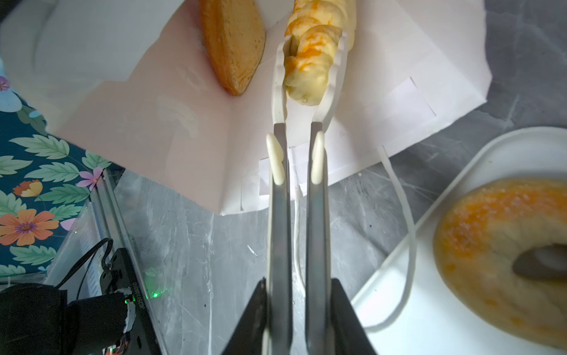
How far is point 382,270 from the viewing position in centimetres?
16.3

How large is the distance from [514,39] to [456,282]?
18.5cm

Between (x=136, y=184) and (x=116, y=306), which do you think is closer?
(x=116, y=306)

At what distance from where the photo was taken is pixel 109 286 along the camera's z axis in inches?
14.21

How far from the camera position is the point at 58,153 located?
18.00 inches

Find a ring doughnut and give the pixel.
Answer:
(499, 237)

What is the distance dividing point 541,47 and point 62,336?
523mm

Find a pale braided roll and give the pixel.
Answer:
(311, 66)

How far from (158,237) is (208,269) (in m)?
0.130

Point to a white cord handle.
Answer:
(412, 236)

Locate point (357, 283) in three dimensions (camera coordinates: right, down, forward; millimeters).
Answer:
(65, 85, 178)

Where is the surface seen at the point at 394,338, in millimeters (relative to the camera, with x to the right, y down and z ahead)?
(84, 114, 154)

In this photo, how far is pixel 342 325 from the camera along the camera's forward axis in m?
0.060

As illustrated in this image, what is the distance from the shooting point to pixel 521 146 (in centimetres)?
13.2

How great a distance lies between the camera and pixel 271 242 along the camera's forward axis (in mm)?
77

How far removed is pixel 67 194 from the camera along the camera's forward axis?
19.85 inches

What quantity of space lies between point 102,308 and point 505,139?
1.542 feet

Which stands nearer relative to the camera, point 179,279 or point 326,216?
point 326,216

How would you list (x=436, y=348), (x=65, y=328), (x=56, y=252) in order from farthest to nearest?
(x=56, y=252)
(x=65, y=328)
(x=436, y=348)

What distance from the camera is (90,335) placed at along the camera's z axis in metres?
0.275
